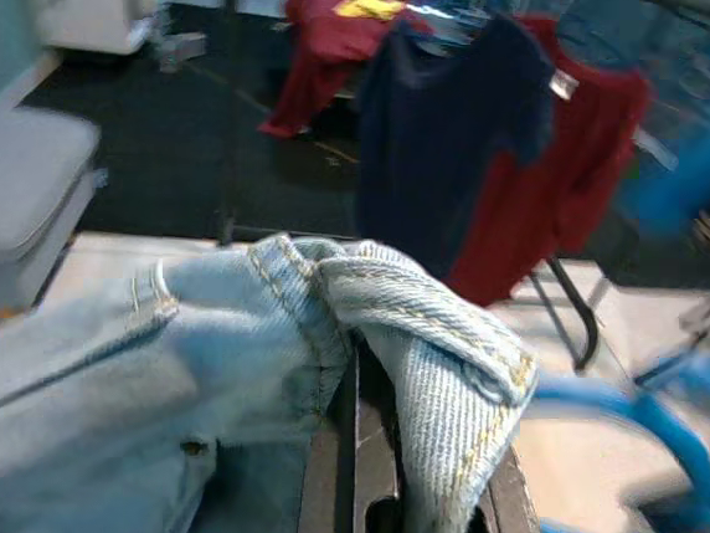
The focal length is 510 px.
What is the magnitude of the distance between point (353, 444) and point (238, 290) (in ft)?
0.15

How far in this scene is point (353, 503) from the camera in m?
0.06

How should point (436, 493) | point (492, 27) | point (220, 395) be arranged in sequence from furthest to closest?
point (492, 27), point (220, 395), point (436, 493)

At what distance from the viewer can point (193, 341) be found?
10.3cm

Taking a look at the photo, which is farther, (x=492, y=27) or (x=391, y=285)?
(x=492, y=27)

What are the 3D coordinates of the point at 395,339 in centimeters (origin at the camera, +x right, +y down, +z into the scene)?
(0.6, 1.1, 7.5)

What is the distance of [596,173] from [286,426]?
94.9 centimetres

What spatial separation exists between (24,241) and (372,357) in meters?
1.00

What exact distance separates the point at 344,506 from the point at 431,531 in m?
0.01

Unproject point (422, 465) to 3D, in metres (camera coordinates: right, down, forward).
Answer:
(0.009, 0.026, 0.064)

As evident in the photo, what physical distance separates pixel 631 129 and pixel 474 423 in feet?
3.14

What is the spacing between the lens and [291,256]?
101mm

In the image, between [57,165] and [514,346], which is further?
[57,165]

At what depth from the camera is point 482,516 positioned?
0.06 metres

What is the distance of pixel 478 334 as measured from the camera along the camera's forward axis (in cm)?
6.9

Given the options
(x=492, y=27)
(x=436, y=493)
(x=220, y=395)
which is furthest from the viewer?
(x=492, y=27)

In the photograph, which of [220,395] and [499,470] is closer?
[499,470]

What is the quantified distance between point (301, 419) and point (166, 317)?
35mm

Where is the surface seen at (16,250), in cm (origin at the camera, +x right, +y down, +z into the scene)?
(-58.8, -2.8, 88.1)

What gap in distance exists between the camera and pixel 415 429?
66mm

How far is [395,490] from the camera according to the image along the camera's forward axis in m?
0.06

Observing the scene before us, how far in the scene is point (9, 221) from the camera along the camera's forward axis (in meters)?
0.88

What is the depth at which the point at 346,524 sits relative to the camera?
0.197 ft
